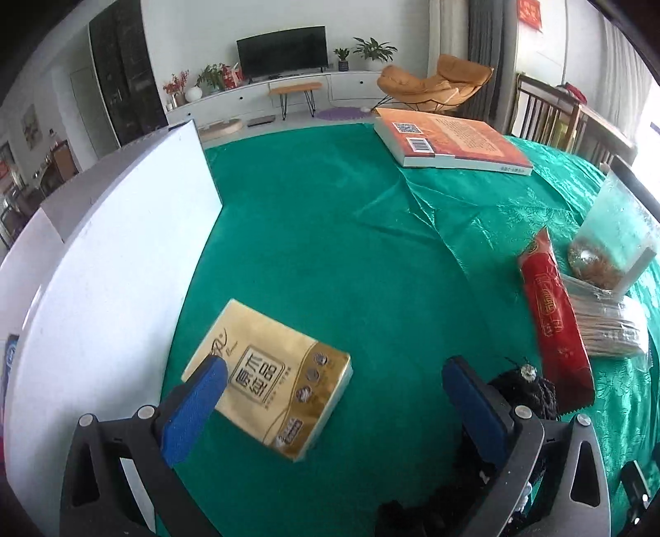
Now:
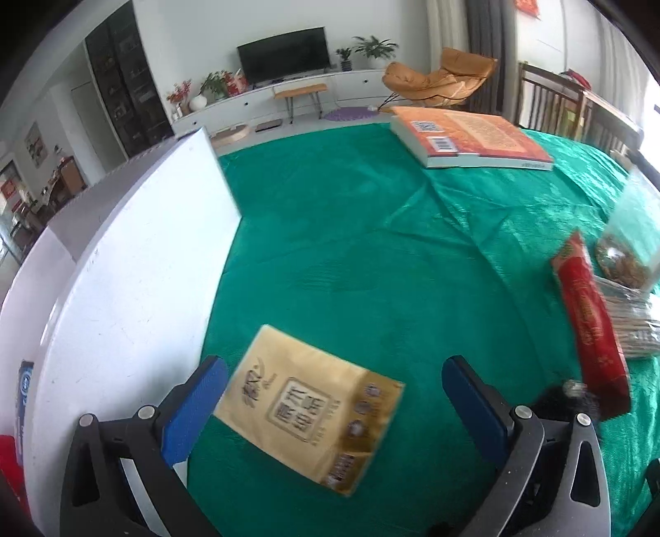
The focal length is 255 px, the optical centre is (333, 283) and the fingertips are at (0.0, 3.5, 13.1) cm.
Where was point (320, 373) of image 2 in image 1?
[275, 342]
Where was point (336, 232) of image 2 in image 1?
[308, 221]
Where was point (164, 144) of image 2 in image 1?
[156, 133]
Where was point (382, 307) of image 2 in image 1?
[340, 288]
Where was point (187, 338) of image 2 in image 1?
[163, 315]
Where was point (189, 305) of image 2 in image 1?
[166, 284]
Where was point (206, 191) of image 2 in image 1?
[187, 179]
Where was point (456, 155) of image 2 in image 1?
[432, 156]
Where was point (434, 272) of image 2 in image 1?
[396, 260]
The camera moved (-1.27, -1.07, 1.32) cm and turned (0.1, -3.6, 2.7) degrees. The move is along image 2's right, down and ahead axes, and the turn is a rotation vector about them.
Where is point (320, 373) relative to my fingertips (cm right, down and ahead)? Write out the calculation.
Same point in image 1: (275, 342)
Lens distortion: too large to triangulate
Estimated depth: about 12.6 cm
Right of the camera: about -0.7 cm
Down from the camera: about 4.7 cm
Offset = (right, down, depth) - fingertips = (-0.7, 4.7, 12.6) - (0.0, 3.5, 13.1) = (-0.7, 1.2, -0.5) cm
Between the fingers? maybe
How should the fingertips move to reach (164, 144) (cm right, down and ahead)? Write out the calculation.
Same point in image 1: (156, 133)
Lens distortion: too large to triangulate
Estimated depth: about 13.9 cm
Right of the camera: about -12.7 cm
Down from the camera: about -10.4 cm
Offset = (right, down, depth) - fingertips = (-12.7, -10.4, 13.9) - (0.0, 3.5, 13.1) = (-12.7, -13.9, 0.8) cm
Between the fingers? no
